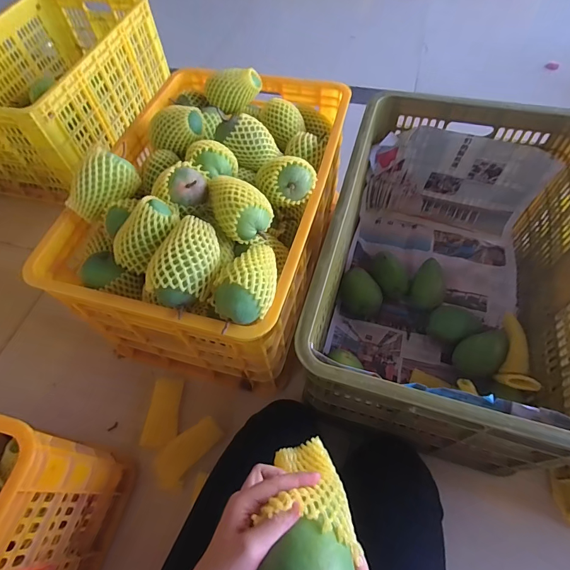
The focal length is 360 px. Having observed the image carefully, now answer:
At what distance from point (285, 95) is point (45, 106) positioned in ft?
1.737

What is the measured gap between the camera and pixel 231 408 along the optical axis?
713 mm

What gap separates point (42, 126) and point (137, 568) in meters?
0.893

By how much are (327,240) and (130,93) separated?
2.834ft

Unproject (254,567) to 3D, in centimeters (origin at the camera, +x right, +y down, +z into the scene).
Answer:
(-2.3, 21.1, 27.0)

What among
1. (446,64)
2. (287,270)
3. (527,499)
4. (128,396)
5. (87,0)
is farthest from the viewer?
(446,64)

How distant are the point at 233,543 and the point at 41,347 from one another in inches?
30.50

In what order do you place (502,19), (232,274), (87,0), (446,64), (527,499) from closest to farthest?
(232,274), (527,499), (87,0), (446,64), (502,19)

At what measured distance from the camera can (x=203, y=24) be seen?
1779 mm

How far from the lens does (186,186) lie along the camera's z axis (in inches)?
21.26

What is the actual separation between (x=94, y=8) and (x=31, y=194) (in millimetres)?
619

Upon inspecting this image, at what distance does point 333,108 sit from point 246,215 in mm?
417

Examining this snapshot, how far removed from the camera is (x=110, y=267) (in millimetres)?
566

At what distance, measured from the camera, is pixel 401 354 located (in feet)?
2.400

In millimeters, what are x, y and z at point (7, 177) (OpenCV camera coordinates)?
(-769, -298, 1000)

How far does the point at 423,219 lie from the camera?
3.008 feet

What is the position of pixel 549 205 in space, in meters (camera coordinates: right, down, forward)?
(0.522, -0.156, 0.712)

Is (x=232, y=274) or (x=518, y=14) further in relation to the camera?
(x=518, y=14)

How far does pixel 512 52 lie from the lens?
1295mm

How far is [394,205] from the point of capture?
919 mm

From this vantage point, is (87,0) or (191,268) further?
(87,0)

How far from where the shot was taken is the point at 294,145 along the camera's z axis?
680 millimetres

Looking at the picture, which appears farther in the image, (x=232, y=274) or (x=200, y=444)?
(x=200, y=444)
